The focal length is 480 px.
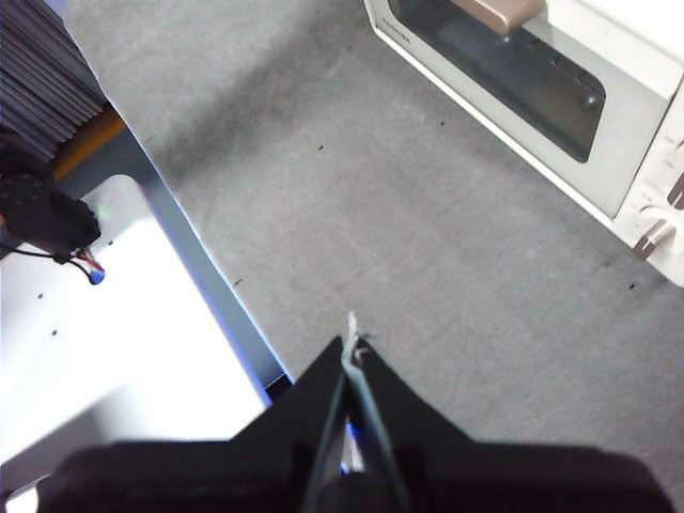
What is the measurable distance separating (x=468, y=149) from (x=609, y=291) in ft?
0.556

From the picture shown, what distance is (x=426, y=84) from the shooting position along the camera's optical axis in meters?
0.476

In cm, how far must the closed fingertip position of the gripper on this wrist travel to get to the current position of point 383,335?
27.3

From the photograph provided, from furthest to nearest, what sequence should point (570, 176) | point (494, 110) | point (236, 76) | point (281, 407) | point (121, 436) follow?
point (236, 76) > point (121, 436) > point (494, 110) > point (570, 176) > point (281, 407)

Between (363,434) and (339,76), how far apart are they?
467mm

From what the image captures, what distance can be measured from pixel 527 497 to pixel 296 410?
1.80 inches

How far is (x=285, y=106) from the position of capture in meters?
0.514

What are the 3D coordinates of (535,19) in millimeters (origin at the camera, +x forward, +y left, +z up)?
(269, -103, 131)

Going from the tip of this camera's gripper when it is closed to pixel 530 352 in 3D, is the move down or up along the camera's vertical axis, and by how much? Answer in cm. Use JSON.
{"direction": "down", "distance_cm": 4.8}

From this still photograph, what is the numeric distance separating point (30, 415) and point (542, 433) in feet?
1.509

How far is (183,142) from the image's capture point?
534mm

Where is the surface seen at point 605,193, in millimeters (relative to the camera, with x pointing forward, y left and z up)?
(337, -177, 42)

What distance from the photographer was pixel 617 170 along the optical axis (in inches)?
12.05

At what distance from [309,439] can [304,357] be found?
342 mm

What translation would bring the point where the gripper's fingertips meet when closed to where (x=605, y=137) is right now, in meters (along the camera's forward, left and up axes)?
(0.160, -0.155, 0.097)

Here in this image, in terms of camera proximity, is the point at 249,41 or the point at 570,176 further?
the point at 249,41

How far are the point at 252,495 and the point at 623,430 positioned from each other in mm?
358

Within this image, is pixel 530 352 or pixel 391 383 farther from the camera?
pixel 530 352

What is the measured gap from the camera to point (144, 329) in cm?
46.1

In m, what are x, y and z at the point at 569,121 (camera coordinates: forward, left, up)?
(0.317, -0.143, 0.088)

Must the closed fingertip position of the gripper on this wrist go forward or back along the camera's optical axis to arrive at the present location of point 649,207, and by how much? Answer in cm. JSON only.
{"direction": "forward", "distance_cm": 16.4}

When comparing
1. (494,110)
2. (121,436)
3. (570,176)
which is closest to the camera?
(570,176)

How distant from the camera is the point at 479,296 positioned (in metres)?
0.392

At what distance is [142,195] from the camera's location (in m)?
0.521

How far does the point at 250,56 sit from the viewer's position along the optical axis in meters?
0.553

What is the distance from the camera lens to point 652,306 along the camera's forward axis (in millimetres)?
357

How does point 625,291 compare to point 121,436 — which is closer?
point 625,291
